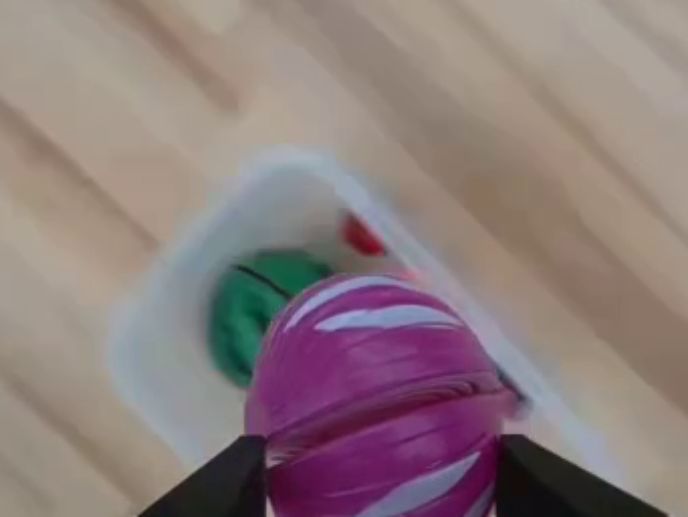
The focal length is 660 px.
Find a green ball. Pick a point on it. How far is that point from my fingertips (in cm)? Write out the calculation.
Where the fingertips would meet: at (395, 463), depth ≈ 10.9 cm
Green ball: at (275, 273), depth ≈ 25.4 cm
Forward = object depth - fingertip depth = 25.4 - 10.9 = 14.5 cm
Right of the fingertips ≈ -3.2 cm
Down from the fingertips ≈ -4.9 cm
Straight-line distance = sqrt(forward^2 + right^2 + down^2) = sqrt(14.5^2 + (-3.2)^2 + (-4.9)^2) = 15.6 cm
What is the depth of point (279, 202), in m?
0.26
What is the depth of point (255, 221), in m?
0.25
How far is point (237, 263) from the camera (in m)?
0.26
